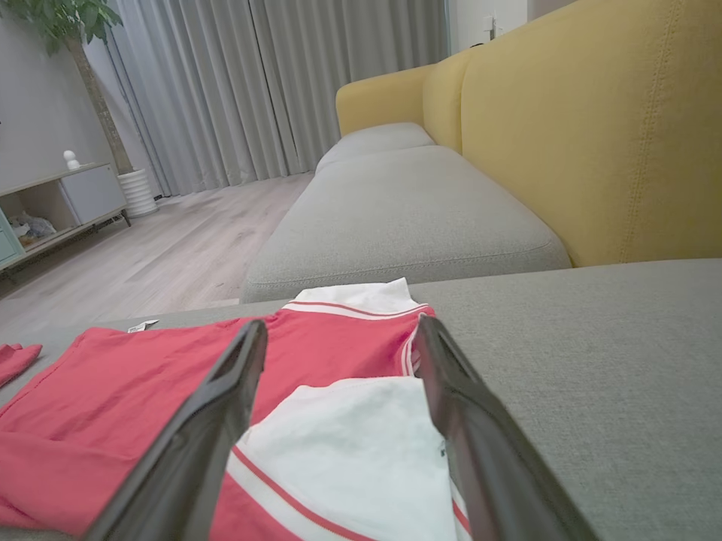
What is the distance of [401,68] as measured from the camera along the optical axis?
3.384m

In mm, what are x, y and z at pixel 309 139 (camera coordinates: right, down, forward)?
(-497, -1246, 3631)

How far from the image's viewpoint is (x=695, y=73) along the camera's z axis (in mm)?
431

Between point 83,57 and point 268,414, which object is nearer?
point 268,414

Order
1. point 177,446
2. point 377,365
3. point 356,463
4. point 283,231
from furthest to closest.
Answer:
point 283,231
point 377,365
point 356,463
point 177,446

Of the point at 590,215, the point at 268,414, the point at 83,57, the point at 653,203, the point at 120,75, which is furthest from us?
the point at 120,75

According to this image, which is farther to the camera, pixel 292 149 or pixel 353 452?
pixel 292 149

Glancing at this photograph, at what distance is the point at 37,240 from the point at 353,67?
2791 millimetres

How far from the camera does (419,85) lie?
2601 mm

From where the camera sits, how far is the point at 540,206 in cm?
75.1

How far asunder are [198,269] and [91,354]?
1415mm

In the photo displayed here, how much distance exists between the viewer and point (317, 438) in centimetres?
21.2

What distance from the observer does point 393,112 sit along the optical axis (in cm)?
273.9

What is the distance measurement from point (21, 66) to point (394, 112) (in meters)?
2.609

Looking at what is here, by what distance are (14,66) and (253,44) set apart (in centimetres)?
177.5

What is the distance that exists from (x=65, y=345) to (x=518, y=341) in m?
0.525

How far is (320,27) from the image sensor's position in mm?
3262

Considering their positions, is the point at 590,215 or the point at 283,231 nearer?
the point at 590,215

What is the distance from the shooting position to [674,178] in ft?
1.564

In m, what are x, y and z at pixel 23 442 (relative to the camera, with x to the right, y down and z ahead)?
(-0.259, 0.131, 0.252)

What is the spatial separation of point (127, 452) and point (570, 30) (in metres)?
0.816

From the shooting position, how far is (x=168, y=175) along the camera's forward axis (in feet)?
12.443

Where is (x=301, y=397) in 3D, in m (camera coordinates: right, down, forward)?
(-0.040, 0.086, 0.245)
